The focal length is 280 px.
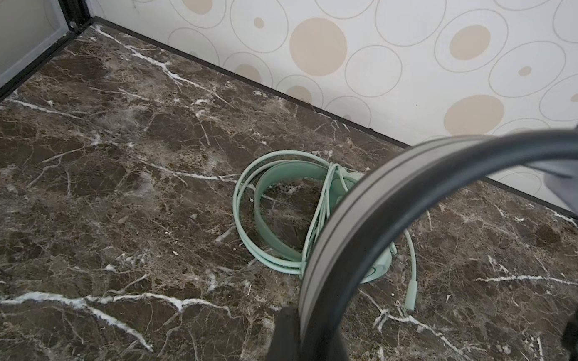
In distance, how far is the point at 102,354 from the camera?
0.305 m

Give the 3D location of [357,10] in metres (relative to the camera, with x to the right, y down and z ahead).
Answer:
(0.110, -0.254, 0.428)

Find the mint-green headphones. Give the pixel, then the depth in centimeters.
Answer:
(279, 192), 44.6 centimeters

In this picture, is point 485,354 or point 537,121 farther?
point 537,121

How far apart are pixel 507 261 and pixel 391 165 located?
0.591 m

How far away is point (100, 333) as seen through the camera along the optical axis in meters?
0.312

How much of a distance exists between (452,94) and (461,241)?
25.5 centimetres

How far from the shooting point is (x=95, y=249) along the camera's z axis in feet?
1.135

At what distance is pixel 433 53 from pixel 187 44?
1.487 ft

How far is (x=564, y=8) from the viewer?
0.360 meters

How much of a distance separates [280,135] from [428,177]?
0.446 m

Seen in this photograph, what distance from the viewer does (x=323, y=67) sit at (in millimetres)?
520

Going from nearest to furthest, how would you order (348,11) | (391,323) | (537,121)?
(391,323) < (348,11) < (537,121)

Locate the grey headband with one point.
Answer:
(383, 192)

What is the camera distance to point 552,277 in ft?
1.706

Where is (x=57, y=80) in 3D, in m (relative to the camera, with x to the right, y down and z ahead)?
(-0.346, -0.141, 0.432)

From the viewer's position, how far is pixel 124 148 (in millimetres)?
412

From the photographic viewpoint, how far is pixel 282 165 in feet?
1.348

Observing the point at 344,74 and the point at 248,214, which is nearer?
the point at 248,214
